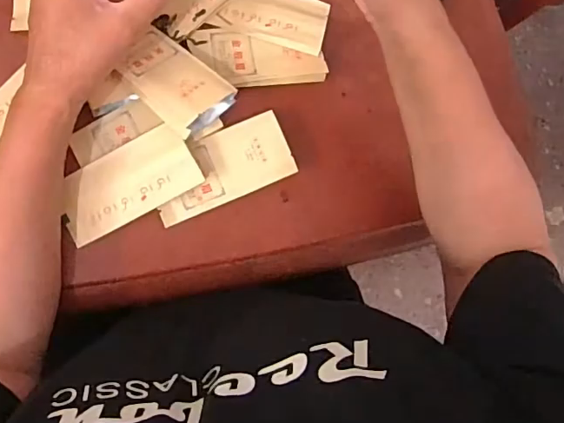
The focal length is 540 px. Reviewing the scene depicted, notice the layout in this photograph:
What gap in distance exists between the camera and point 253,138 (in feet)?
1.332

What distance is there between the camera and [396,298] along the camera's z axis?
1.299 meters

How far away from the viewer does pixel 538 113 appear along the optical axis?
4.975ft

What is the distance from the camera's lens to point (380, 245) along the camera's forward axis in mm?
469

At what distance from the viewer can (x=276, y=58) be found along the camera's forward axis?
0.424 meters

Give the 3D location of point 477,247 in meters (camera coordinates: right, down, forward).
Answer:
(0.144, 0.028, 0.373)

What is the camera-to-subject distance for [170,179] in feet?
1.251

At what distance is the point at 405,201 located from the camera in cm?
47.5

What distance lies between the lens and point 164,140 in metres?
0.374

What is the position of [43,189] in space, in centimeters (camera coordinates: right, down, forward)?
(-15.7, -1.3, 33.0)

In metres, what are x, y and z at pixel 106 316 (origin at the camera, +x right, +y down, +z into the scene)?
(-0.133, 0.084, 0.395)

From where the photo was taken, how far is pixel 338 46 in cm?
44.5
